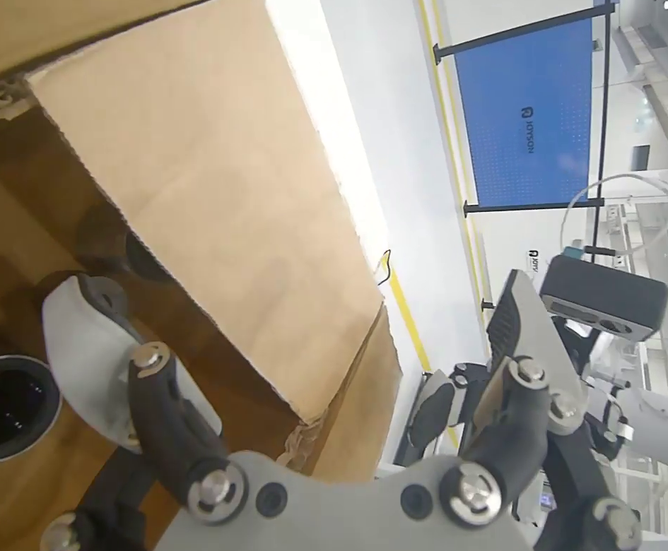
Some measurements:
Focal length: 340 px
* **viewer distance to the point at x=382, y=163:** 207.6 cm
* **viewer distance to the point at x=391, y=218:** 221.8 cm
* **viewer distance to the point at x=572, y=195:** 277.3 cm
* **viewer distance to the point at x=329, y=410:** 24.1 cm
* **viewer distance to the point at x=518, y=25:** 209.8 cm
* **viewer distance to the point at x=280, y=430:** 23.5 cm
